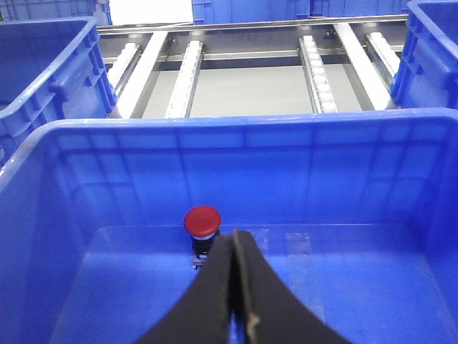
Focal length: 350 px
For the blue crate at (346, 197) versus the red button, the item nearer the tool tip is the red button.
